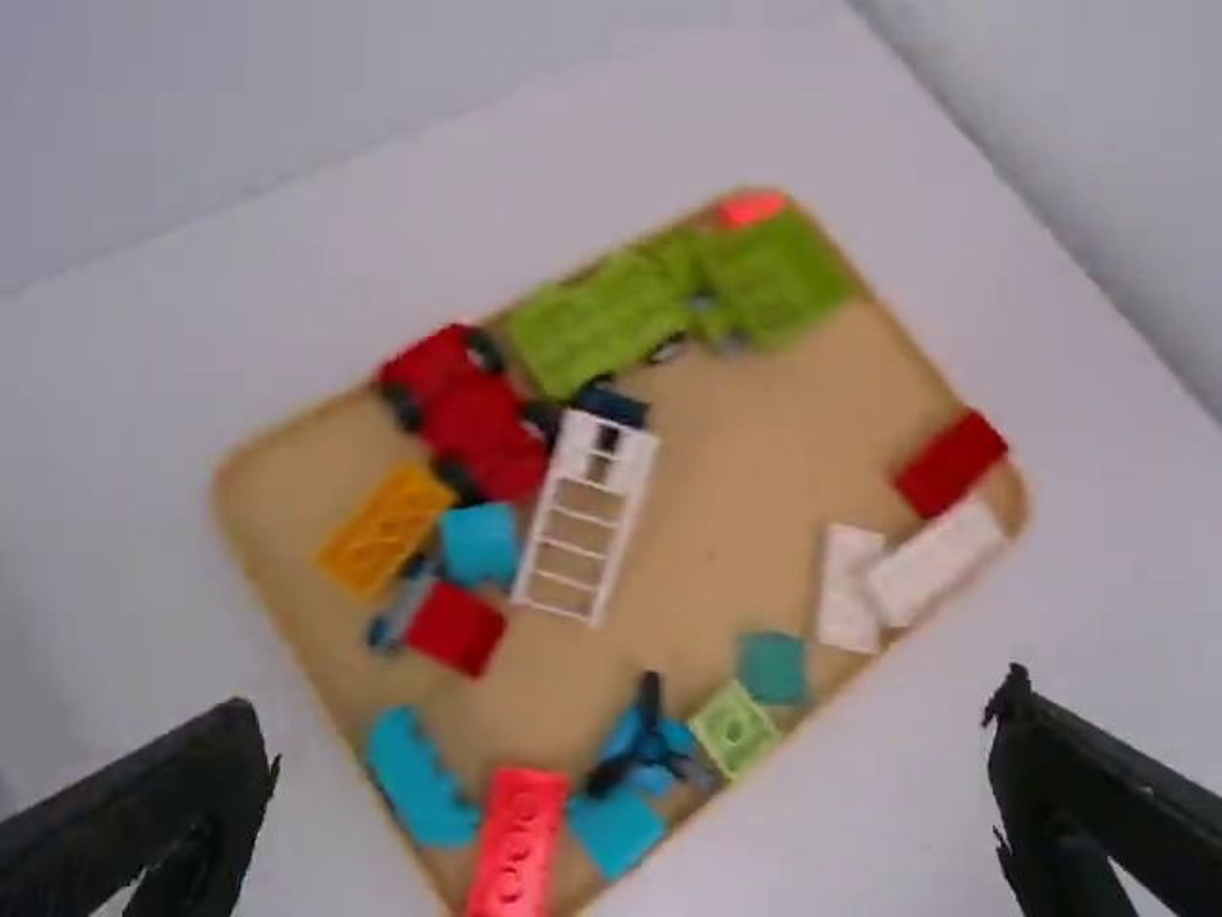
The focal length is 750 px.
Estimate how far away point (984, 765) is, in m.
0.39
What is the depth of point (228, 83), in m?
0.36
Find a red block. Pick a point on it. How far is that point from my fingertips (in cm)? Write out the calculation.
Where the fingertips would meet: at (631, 736), depth ≈ 9.5 cm
Red block: at (969, 447), depth ≈ 42.2 cm
Ahead = object depth - fingertip depth = 42.2 - 9.5 = 32.7 cm
Right of the fingertips ≈ 19.4 cm
Down from the fingertips ≈ -4.5 cm
Total distance = √(ahead² + right² + down²) = √(32.7² + 19.4² + (-4.5)²) = 38.3 cm
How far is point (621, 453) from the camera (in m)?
0.36
